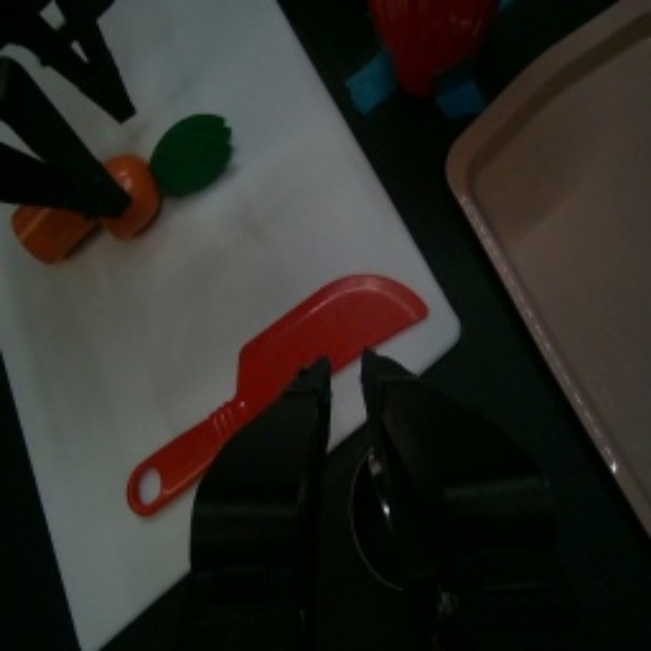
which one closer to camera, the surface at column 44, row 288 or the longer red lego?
I don't see the longer red lego anywhere in the frame.

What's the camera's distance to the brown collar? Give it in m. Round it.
This photo doesn't show any brown collar.

Locate a pink tray with one point.
column 573, row 232

